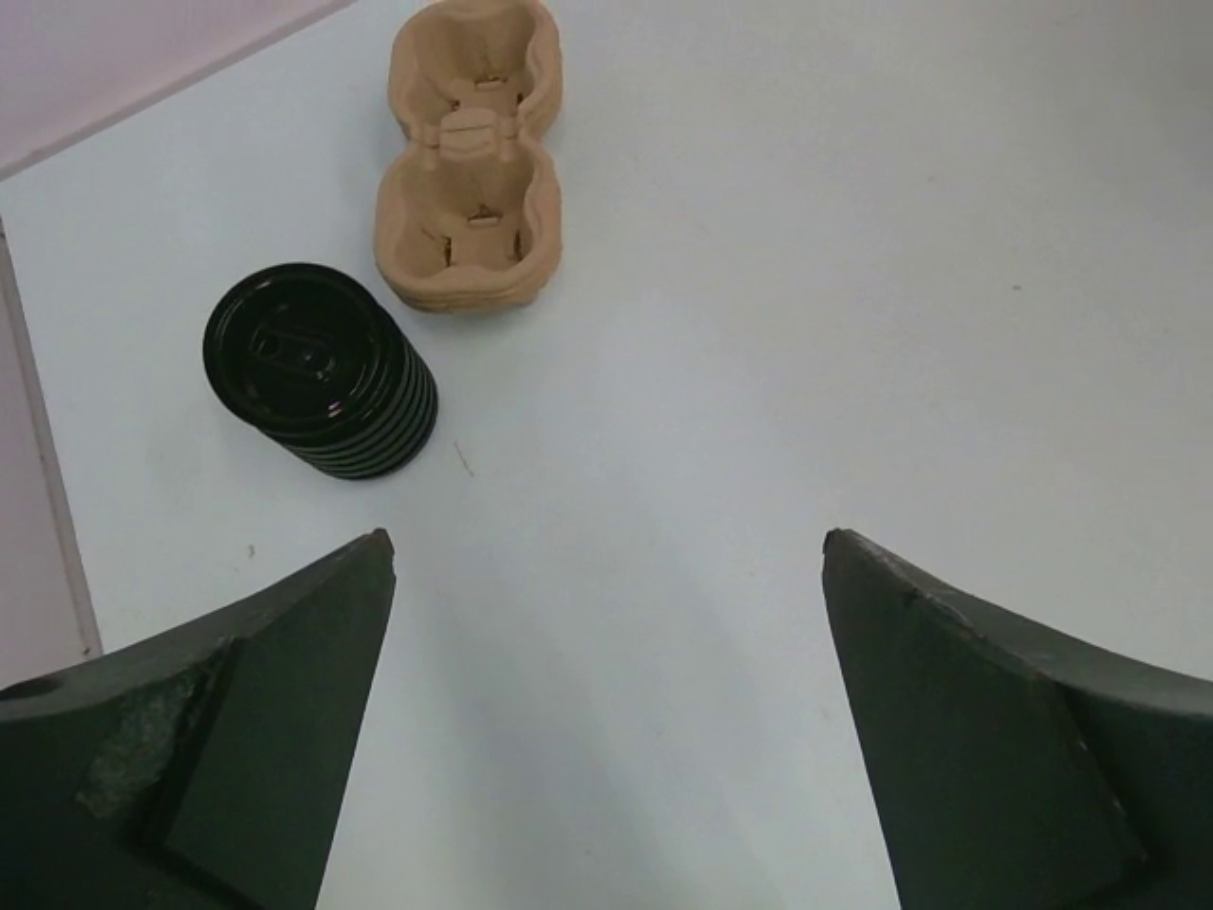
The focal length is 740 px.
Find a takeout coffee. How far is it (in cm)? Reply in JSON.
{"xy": [319, 370], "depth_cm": 37.7}
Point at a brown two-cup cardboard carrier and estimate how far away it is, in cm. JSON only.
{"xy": [470, 171], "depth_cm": 43.8}
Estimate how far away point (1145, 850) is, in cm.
6.3
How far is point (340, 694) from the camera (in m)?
0.12
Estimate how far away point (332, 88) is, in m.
0.54
